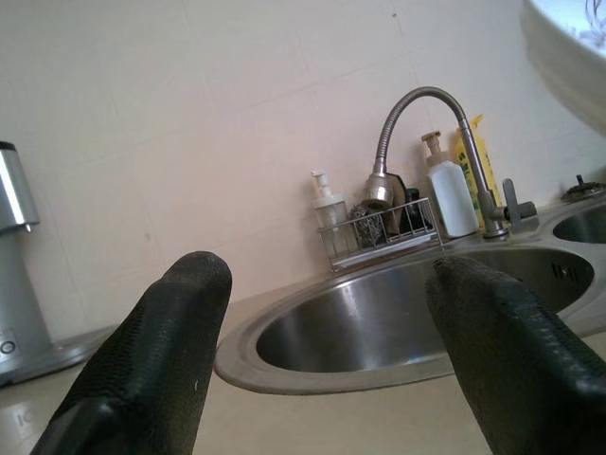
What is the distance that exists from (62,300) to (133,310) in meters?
0.86

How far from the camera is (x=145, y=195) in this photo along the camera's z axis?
76.9cm

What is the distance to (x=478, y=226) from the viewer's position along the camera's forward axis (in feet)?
2.19

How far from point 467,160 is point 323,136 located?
26.6 cm

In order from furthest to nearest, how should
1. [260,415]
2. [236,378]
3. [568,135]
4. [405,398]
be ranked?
[568,135] > [236,378] > [260,415] > [405,398]

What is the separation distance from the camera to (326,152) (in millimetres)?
743

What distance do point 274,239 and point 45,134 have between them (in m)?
0.53

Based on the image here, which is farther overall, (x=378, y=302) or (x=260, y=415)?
(x=378, y=302)

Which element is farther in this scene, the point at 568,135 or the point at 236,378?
the point at 568,135

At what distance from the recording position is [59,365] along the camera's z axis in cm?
59.4

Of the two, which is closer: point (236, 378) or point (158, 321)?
point (158, 321)

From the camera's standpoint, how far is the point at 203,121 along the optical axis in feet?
2.50

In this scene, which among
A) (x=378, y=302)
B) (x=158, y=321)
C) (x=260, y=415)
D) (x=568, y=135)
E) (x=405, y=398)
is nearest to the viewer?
(x=158, y=321)

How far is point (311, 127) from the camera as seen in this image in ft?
2.44

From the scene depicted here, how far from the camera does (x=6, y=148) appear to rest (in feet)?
2.28

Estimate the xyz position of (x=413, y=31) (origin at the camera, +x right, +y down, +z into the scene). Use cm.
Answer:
(20.5, -37.4, 73.8)

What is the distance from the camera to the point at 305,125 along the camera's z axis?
74.6 cm

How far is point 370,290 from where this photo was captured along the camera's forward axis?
636mm

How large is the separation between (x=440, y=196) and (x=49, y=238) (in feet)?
2.53

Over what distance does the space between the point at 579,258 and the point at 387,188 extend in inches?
8.68

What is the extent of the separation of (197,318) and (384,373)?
0.715 feet

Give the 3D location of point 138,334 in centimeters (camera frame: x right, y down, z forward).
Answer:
(-2.8, 1.8, 6.3)

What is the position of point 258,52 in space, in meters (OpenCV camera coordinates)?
(-0.095, -0.342, 0.756)
